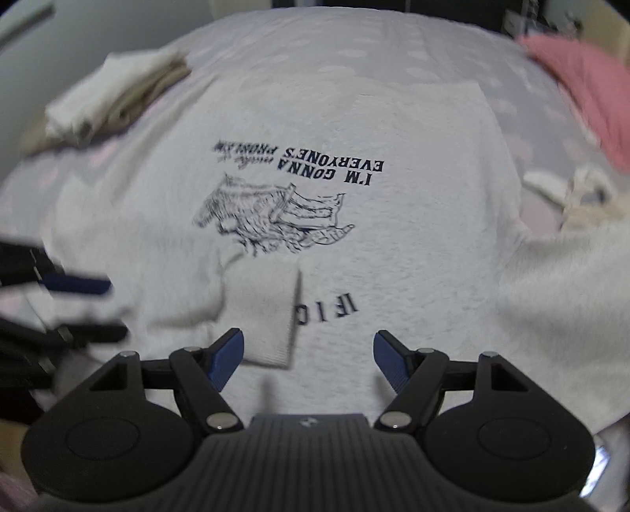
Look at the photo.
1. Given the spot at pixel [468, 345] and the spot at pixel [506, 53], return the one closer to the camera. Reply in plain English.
The spot at pixel [468, 345] is closer to the camera.
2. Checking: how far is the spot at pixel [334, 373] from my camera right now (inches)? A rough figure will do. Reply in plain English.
Close to 8 in.
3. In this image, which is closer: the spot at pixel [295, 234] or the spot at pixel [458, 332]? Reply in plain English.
The spot at pixel [458, 332] is closer.
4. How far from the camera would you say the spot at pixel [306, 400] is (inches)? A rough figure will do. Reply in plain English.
8 in.
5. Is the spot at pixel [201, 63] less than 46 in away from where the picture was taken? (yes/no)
Yes
